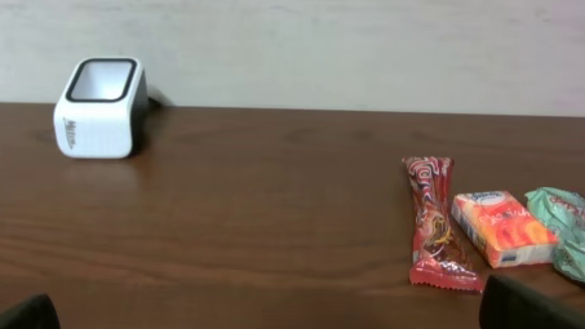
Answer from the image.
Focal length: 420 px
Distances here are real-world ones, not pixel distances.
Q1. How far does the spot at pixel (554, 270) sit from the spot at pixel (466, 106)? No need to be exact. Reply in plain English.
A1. I'd say 31 centimetres.

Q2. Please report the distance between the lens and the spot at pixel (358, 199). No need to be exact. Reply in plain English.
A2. It's 43 centimetres away.

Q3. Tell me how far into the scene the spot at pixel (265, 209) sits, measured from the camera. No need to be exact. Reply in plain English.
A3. I'd say 40 centimetres.

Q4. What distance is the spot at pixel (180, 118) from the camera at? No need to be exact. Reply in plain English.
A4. It's about 58 centimetres away.

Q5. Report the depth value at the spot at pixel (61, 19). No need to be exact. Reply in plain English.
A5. That's 55 centimetres.

